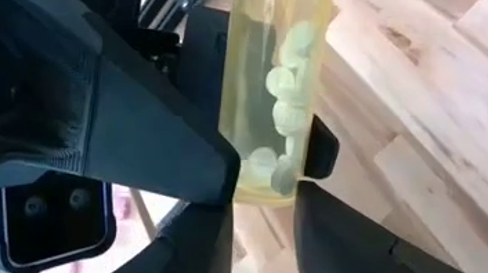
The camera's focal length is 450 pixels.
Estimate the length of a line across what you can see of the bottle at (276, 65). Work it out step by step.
Actual span ~ 2.1 cm
Edge pixels: (226, 61), (318, 70)
Span in pixels = sqrt((318 - 226)**2 + (70 - 61)**2) = 92 px
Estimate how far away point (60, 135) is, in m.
0.111
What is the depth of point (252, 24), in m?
0.101
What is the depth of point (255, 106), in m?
0.105
